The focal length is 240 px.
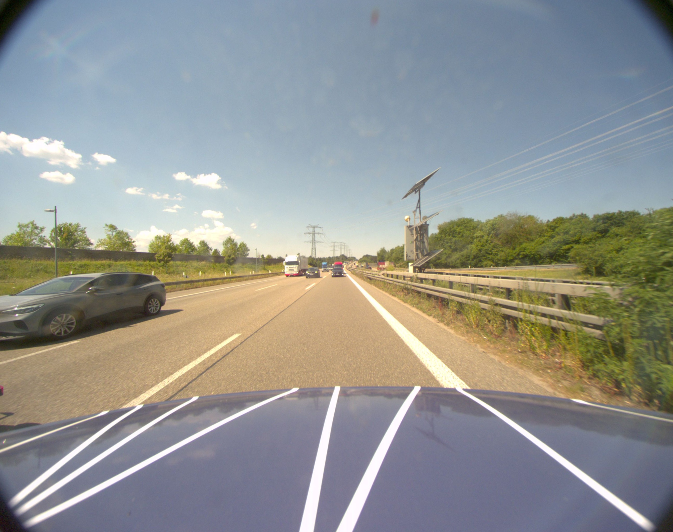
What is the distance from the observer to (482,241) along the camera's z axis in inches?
2592

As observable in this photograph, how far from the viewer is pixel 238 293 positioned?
16317 mm

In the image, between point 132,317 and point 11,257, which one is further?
point 11,257

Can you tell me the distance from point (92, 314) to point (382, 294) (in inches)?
452

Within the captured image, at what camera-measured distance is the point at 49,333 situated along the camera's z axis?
5.48 m

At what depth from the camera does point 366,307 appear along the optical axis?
935 centimetres

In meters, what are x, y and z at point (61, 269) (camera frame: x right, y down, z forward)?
(-35.57, 0.14, 30.40)

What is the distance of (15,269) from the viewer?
87.9ft

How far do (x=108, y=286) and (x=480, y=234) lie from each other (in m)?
79.9

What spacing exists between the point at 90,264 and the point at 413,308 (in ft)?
153

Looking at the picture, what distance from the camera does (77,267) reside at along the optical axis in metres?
32.2

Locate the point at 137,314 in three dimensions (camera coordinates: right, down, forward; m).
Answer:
(-6.64, 1.53, 7.83)

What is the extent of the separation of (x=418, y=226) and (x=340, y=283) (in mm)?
11572

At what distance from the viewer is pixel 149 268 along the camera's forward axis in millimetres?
42062

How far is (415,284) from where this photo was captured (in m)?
10.6

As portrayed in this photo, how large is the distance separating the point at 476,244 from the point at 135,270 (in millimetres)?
82621

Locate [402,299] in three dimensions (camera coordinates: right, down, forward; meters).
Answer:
(2.98, 1.41, 10.88)

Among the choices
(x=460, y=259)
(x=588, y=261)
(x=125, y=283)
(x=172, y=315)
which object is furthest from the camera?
(x=460, y=259)

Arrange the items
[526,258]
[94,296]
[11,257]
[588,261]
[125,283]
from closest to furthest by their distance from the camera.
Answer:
[94,296]
[125,283]
[588,261]
[11,257]
[526,258]

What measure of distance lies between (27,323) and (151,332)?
7.43ft

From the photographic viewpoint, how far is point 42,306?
5539mm

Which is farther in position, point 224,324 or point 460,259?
point 460,259

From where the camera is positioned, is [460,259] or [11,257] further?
[460,259]
